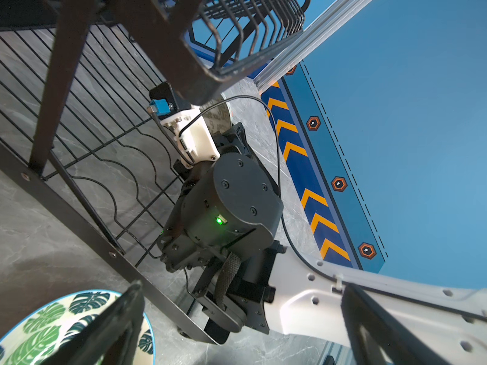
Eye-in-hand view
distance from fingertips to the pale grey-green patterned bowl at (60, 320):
0.199 m
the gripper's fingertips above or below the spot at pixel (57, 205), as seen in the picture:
below
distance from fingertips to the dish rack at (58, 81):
0.135 m
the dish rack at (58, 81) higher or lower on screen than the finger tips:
higher
